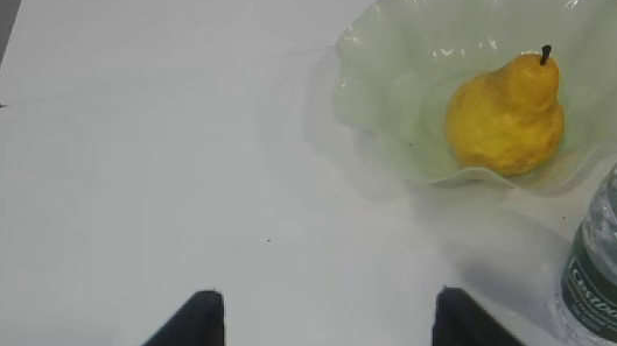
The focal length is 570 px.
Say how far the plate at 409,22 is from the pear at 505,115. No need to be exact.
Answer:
My estimate is 6in.
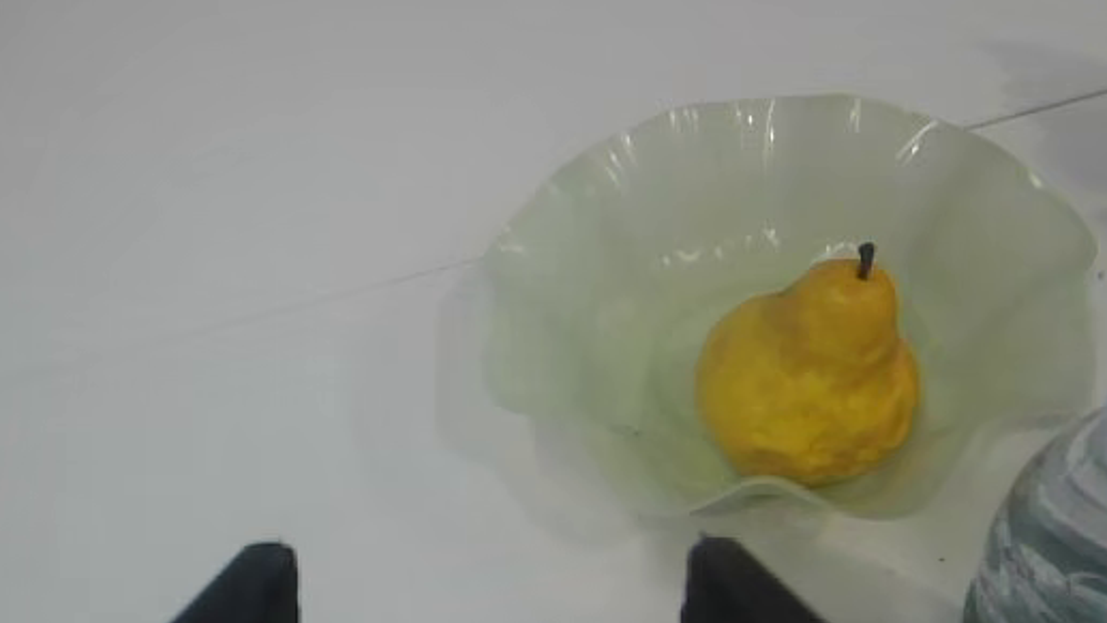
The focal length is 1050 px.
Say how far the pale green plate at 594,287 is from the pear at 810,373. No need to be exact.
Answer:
My estimate is 5in.
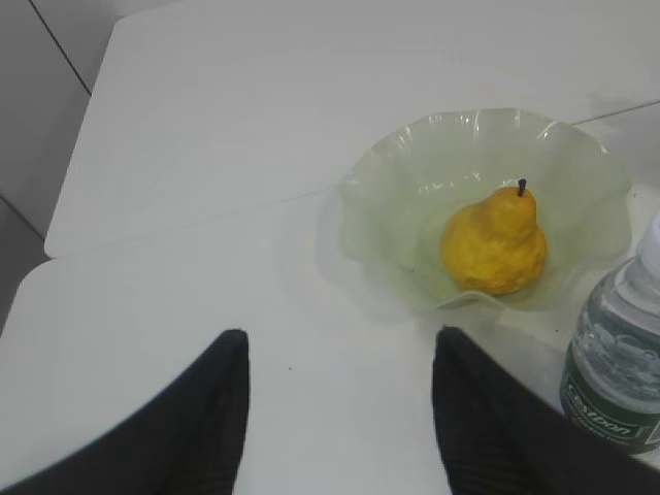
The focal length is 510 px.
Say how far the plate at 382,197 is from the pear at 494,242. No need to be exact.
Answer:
My estimate is 5in.
